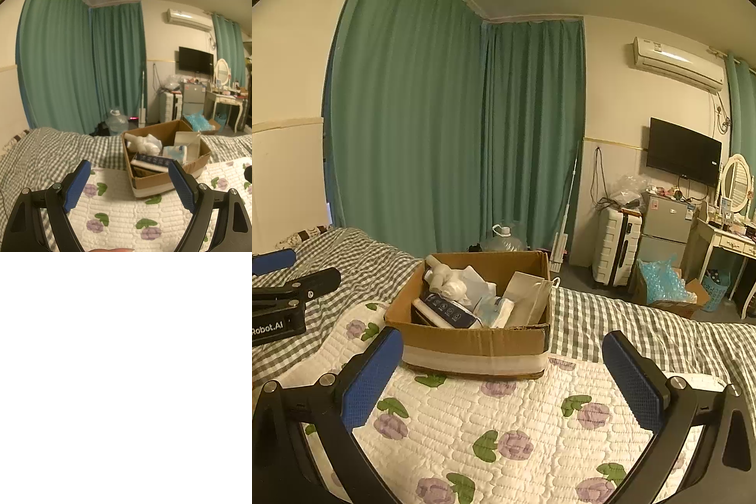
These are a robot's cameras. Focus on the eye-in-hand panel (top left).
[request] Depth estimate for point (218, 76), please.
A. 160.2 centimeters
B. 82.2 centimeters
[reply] A.
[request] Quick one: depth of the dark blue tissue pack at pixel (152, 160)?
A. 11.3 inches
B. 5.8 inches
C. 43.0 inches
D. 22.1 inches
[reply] A.
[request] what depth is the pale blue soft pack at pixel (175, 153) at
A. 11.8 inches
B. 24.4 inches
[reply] A.
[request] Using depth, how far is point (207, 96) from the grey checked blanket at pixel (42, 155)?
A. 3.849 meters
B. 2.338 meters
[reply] B.
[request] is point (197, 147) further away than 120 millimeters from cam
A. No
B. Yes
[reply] B.
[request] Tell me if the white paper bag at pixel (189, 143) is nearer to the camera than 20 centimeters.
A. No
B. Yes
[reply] A.
